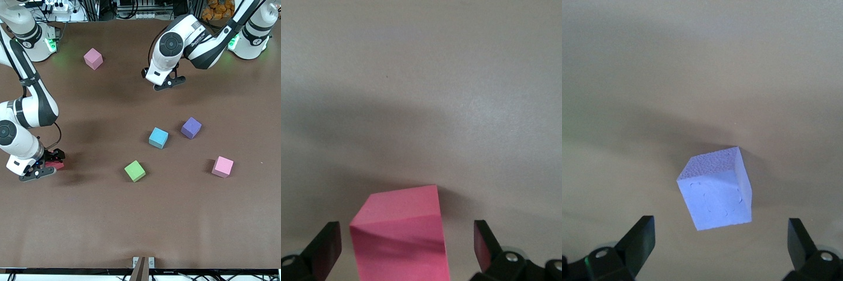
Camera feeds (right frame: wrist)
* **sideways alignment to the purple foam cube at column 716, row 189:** 0.008 metres to the left.
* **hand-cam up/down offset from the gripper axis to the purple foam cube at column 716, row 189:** 0.013 metres up.
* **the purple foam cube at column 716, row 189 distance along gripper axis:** 0.054 metres.
